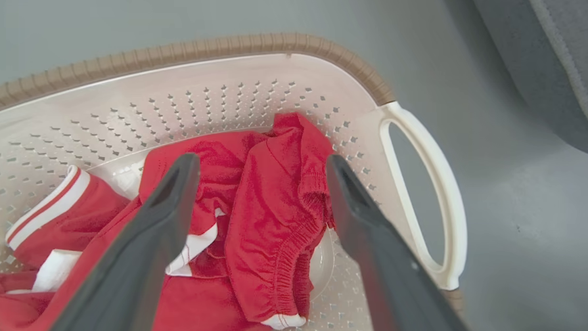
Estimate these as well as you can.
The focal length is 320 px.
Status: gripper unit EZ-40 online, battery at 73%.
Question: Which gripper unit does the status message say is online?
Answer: The gripper unit that is online is EZ-40.

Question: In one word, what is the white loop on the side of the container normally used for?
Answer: Carrying

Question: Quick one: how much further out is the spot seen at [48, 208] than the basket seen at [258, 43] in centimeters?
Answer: 4.6 centimeters

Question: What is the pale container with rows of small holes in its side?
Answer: It is a laundry basket.

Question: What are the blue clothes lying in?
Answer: The clothes are red, in a basket.

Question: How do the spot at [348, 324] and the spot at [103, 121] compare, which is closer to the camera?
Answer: The spot at [103, 121]

